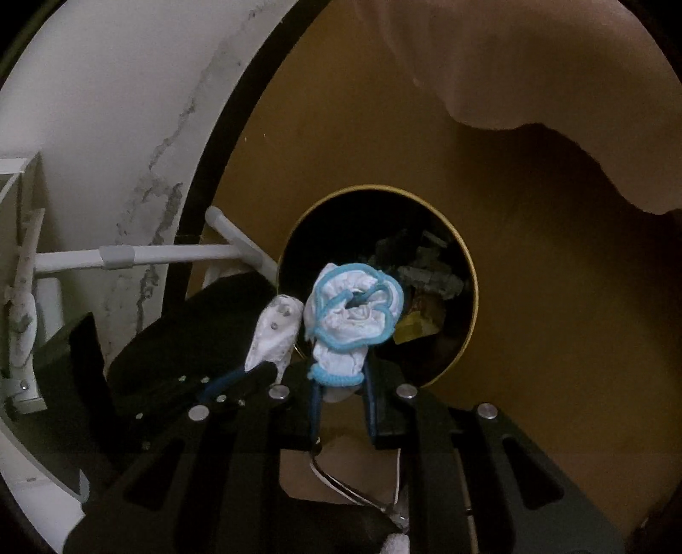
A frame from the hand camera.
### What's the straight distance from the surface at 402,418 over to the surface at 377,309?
0.051 metres

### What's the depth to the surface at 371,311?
0.113 metres

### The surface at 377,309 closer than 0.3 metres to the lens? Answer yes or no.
yes

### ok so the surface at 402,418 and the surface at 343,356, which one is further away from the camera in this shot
the surface at 343,356

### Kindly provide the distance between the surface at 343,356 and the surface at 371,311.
0.023 metres

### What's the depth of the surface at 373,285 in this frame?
0.121 metres

